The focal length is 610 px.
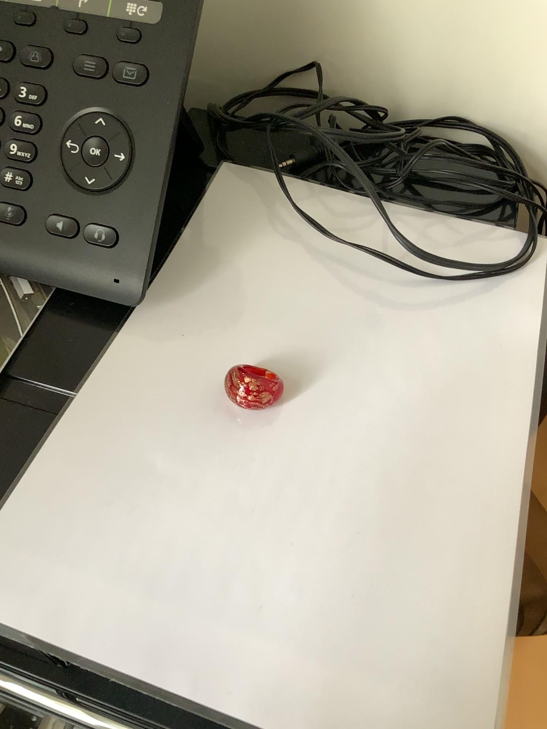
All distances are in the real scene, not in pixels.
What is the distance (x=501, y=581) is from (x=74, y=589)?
0.56 feet

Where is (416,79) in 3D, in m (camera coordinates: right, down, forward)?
(0.10, -0.19, 0.42)

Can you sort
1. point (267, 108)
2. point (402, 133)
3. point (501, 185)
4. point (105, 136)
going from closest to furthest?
point (105, 136) < point (501, 185) < point (402, 133) < point (267, 108)

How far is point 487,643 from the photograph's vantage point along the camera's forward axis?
23cm

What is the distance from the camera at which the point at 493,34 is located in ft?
1.26

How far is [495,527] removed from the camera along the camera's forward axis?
258mm

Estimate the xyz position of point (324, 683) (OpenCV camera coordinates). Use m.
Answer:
(0.02, 0.12, 0.23)

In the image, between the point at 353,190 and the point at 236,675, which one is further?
the point at 353,190

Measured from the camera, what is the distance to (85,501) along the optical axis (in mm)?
266

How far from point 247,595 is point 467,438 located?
123 millimetres

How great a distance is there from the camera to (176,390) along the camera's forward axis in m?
0.30

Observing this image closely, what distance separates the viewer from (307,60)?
0.45 metres

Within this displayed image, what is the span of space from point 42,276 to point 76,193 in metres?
0.05

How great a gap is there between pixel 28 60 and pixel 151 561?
251 mm

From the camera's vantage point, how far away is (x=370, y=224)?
377 millimetres

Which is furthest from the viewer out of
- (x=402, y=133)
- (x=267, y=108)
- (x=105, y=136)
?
(x=267, y=108)

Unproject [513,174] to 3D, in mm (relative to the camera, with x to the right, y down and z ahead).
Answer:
(162, -124, 412)

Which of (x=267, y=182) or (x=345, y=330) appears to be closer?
(x=345, y=330)

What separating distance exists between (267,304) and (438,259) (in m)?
0.10

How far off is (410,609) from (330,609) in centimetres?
3

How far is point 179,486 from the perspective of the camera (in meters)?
0.27

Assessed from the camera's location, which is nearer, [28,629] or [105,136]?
[28,629]

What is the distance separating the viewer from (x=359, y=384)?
1.00 feet
